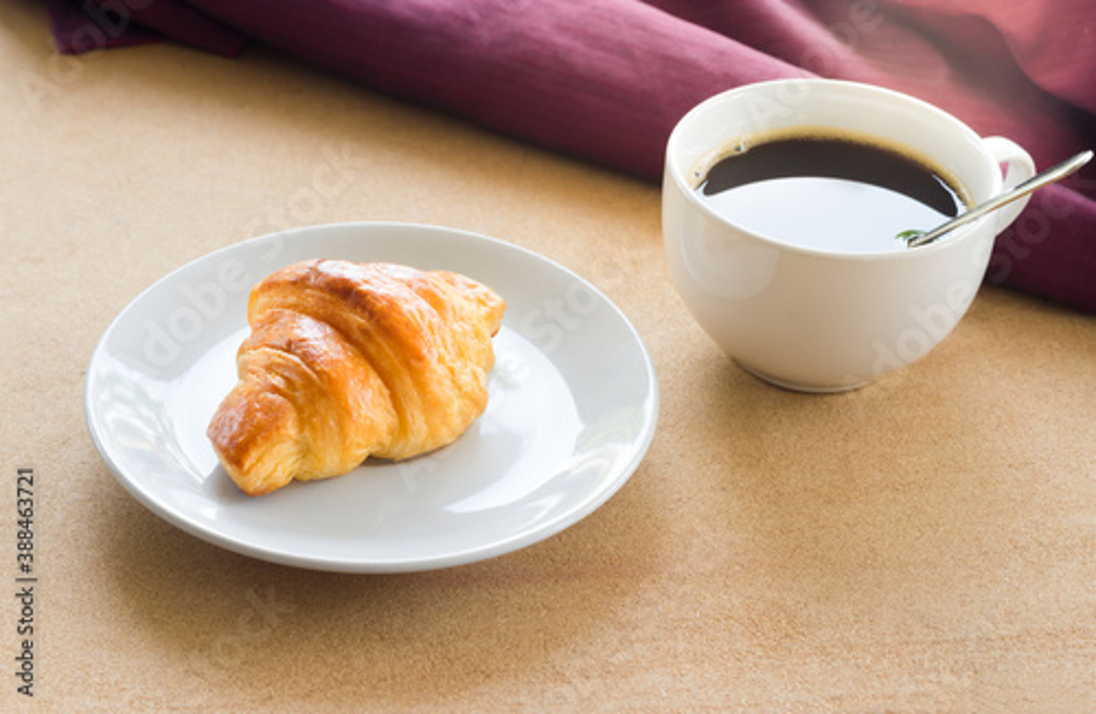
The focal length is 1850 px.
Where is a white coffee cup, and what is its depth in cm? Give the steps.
Location: (829, 285)
Edges: (671, 263), (1022, 206)
Apparent size = sqrt((1022 - 671)^2 + (263 - 206)^2) = 356 px
Physical size ≈ 11.4 cm
Distance from the camera = focal length * physical size / apparent size = 1850 * 11.4 / 356 = 59.2 cm
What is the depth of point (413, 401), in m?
0.563
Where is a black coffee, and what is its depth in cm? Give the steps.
Location: (829, 191)
Edges: (700, 182), (963, 202)
Apparent size = sqrt((963 - 700)^2 + (202 - 182)^2) = 264 px
Physical size ≈ 8.8 cm
Distance from the camera = focal length * physical size / apparent size = 1850 * 8.8 / 264 = 61.7 cm
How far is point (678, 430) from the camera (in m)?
0.616
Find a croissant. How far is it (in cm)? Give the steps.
Location: (354, 371)
Edges: (209, 436), (503, 301)
Apparent size = sqrt((503 - 209)^2 + (436 - 301)^2) = 324 px
Physical size ≈ 9.8 cm
Distance from the camera = focal length * physical size / apparent size = 1850 * 9.8 / 324 = 56.0 cm
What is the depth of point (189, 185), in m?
0.724
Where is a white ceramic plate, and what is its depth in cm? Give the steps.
Location: (380, 504)
Edges: (86, 408), (656, 417)
Apparent size = sqrt((656 - 86)^2 + (417 - 408)^2) = 570 px
Physical size ≈ 17.8 cm
Distance from the camera = focal length * physical size / apparent size = 1850 * 17.8 / 570 = 57.8 cm
